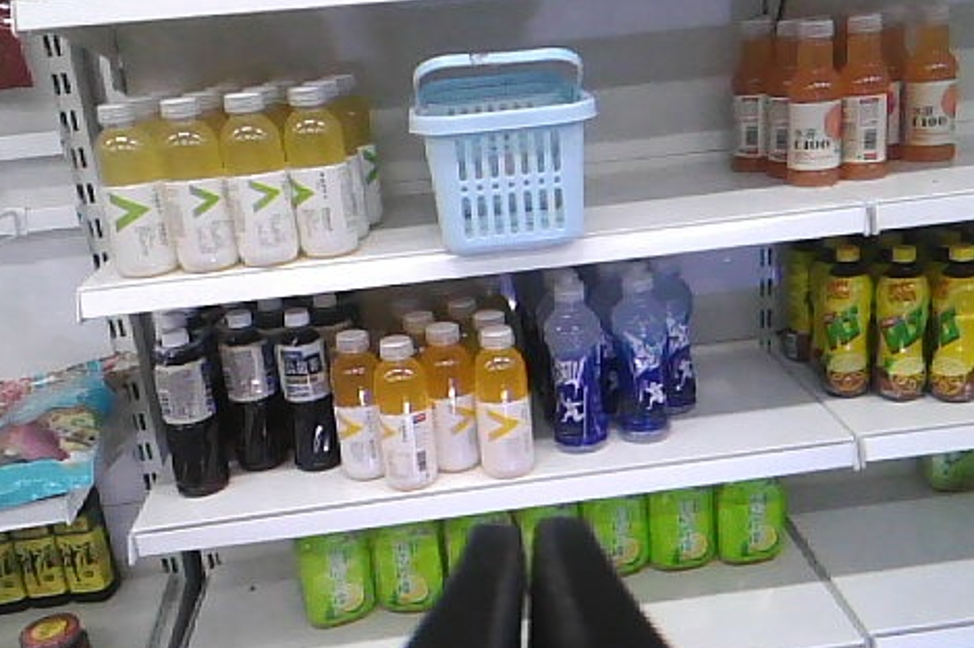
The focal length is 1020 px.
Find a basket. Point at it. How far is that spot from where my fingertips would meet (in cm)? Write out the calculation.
Where the fingertips would meet: pixel (526, 593), depth ≈ 12.0 cm
Basket: pixel (503, 171), depth ≈ 98.0 cm
Ahead = object depth − fingertip depth = 98.0 − 12.0 = 86.0 cm
Right of the fingertips ≈ -2.0 cm
Down from the fingertips ≈ -19.0 cm
Distance = √(ahead² + right² + down²) = √(86.0² + (-2.0)² + (-19.0)²) = 88.1 cm
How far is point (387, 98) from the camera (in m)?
1.34
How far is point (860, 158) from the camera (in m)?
1.16
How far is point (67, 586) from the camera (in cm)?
154.3
